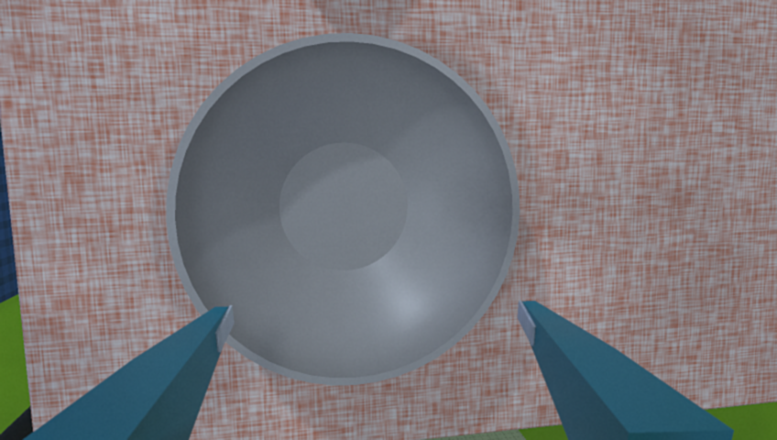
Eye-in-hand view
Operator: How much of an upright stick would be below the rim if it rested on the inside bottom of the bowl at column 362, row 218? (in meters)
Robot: 0.053
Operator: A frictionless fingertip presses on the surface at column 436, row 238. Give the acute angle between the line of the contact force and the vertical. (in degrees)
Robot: 33
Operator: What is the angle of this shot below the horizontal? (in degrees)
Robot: 78
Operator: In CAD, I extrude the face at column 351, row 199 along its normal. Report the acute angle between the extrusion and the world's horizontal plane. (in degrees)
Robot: 90
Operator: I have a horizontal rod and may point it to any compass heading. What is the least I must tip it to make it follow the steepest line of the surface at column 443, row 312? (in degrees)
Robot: 48
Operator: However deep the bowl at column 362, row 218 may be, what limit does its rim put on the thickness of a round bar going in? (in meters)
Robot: 0.203
